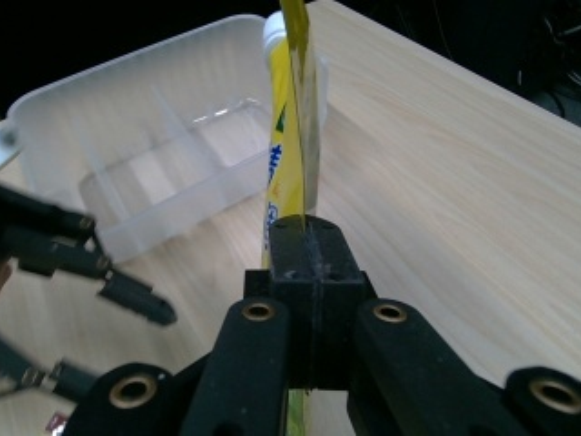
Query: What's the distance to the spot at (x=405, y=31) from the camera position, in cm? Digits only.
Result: 138.0
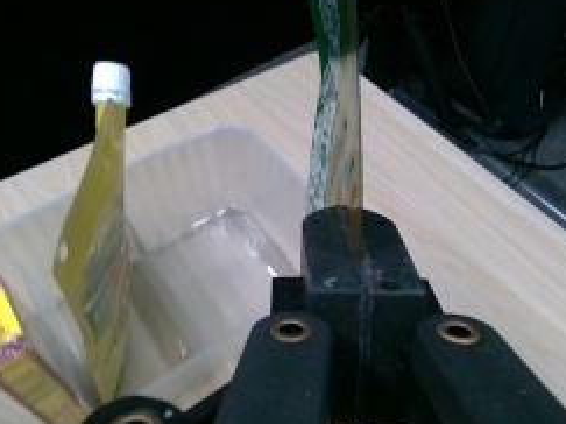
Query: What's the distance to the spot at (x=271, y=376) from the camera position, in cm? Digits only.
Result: 6.3
